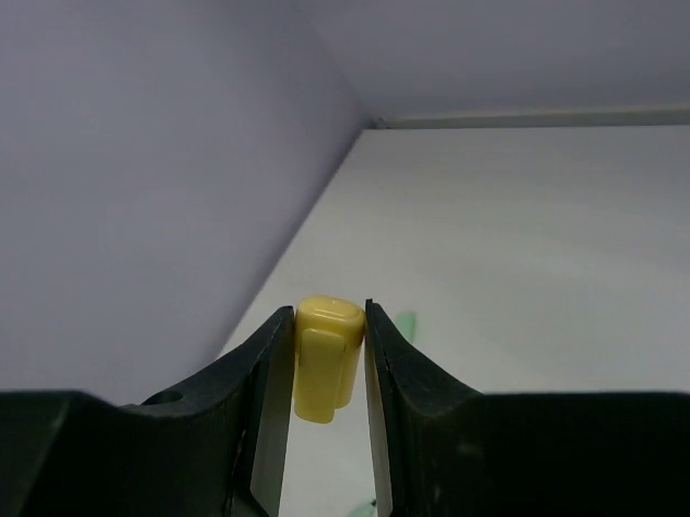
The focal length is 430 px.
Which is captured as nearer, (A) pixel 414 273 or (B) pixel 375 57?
(A) pixel 414 273

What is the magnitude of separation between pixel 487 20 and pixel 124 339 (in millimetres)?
649

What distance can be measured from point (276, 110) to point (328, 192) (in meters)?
0.172

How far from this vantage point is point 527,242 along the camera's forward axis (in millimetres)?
515

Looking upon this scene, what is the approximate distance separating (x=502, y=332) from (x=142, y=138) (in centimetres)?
51.7

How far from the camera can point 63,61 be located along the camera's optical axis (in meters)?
0.502

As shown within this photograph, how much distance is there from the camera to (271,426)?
94 millimetres

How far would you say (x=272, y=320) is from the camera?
0.128 meters

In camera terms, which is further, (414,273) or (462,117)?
(462,117)

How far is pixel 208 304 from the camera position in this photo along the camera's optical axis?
0.690 metres

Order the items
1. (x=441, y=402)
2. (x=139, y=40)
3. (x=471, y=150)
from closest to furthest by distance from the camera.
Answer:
(x=441, y=402) → (x=139, y=40) → (x=471, y=150)

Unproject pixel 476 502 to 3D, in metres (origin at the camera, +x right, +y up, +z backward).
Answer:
(0.011, -0.020, -0.035)

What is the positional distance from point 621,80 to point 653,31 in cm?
6.9

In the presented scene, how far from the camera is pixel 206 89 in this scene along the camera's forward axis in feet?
2.040

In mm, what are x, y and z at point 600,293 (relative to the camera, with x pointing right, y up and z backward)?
(260, -36, -435)

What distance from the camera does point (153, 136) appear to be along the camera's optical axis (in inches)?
23.06

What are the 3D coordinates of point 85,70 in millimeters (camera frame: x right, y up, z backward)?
(-314, 228, -519)

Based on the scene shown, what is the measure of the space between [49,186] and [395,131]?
543 millimetres

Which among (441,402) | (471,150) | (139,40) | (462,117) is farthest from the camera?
(462,117)

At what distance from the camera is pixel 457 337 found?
1.627 feet

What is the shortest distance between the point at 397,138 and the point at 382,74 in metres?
0.111

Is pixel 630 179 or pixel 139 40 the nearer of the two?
pixel 630 179

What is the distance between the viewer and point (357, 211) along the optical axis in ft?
2.368
